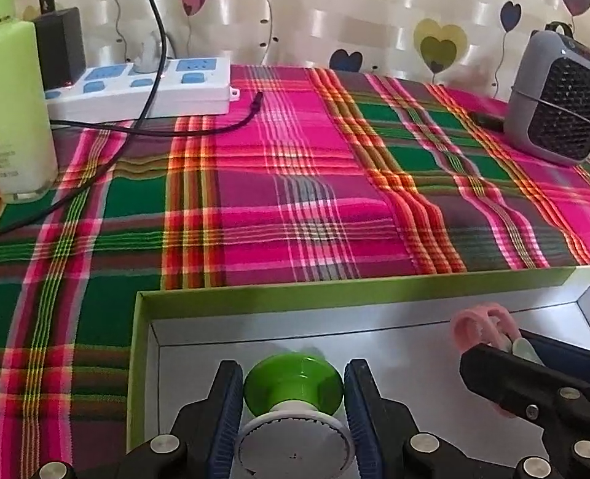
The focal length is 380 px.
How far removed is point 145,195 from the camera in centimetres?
20.3

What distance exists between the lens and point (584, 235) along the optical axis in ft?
0.800

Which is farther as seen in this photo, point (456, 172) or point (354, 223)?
point (456, 172)

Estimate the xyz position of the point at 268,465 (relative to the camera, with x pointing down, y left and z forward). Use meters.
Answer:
(0.062, 0.007, 0.091)

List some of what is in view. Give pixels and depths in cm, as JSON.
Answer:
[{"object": "white tray", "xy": [354, 288], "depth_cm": 13.3}, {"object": "green-and-white knob", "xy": [293, 438], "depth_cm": 8.8}]

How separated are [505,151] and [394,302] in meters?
0.265

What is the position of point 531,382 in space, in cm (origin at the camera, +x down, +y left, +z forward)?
(4.3, -7.5, 9.6)

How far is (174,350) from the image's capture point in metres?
0.137

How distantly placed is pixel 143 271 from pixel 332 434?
116 mm

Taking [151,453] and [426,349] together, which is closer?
[151,453]

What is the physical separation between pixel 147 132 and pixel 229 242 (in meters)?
0.107

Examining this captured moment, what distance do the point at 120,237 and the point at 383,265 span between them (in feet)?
0.442

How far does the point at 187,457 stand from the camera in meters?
0.070

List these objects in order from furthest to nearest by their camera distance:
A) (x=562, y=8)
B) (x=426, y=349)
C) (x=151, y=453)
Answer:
(x=562, y=8)
(x=426, y=349)
(x=151, y=453)

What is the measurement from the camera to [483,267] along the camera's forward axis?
198 mm

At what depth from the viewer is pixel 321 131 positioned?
280 millimetres

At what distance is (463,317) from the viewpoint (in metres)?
0.140

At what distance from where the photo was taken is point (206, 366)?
5.32 inches
